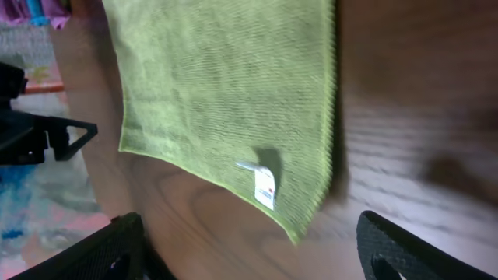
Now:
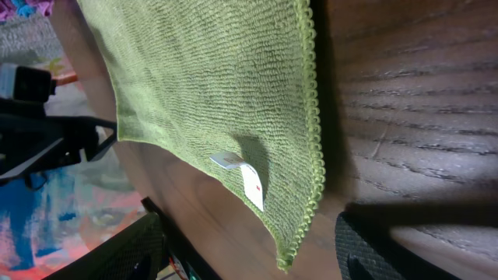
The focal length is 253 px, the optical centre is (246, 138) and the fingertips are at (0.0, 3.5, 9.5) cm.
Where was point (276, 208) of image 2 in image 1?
[286, 205]
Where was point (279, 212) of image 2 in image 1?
[289, 207]
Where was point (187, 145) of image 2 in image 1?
[204, 156]
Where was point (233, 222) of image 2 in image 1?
[228, 232]
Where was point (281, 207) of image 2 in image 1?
[291, 203]
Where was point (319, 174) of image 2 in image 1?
[328, 175]
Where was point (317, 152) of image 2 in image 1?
[328, 159]
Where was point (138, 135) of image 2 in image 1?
[140, 148]
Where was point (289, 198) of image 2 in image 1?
[299, 195]
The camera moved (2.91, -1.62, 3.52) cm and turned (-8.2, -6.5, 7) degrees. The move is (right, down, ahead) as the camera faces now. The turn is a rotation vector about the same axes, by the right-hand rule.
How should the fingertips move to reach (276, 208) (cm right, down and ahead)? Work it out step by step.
Match in image 1: (286, 205)
Lens distortion: small
Without the rotation = (286, 205) rotated by (8.2, 6.5, -7) degrees = (320, 162)
Shift in y = 162 - 208 = -46 px
Pixels from centre = 162 - 138 = 24 px
Depth = (focal length × move down - pixels from centre × move ahead) / shift = (253 × (-1.62) - 24 × 3.52) / (-46) = (-409.86 - 84.48) / (-46) = -494.34 / (-46) = 10.7 cm
Right of the camera = (x - centre x) × depth / focal length = (276 - 246) × 10.7 / 253 = 1.3 cm
Down from the camera = (y - centre y) × depth / focal length = (208 - 138) × 10.7 / 253 = 3.0 cm
From the fingertips = (right, down, depth) - fingertips = (1.3, 3.0, 10.7) - (0.0, 3.5, 9.5) = (1.3, -0.5, 1.2) cm
Between the fingers? maybe
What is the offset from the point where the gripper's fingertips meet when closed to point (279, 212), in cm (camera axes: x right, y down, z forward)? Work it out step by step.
Match in image 1: (289, 207)
Lens distortion: small
Without the rotation = (289, 207) rotated by (8.2, 6.5, -7) degrees = (324, 163)
Shift in y = 163 - 212 = -49 px
Pixels from centre = 163 - 138 = 25 px
Depth = (focal length × move down - pixels from centre × move ahead) / shift = (253 × (-1.62) - 25 × 3.52) / (-49) = (-409.86 - 88) / (-49) = -497.86 / (-49) = 10.2 cm
Right of the camera = (x - centre x) × depth / focal length = (279 - 246) × 10.2 / 253 = 1.3 cm
Down from the camera = (y - centre y) × depth / focal length = (212 - 138) × 10.2 / 253 = 3.0 cm
From the fingertips = (right, down, depth) - fingertips = (1.3, 3.0, 10.2) - (0.0, 3.5, 9.5) = (1.3, -0.5, 0.7) cm
Between the fingers? maybe
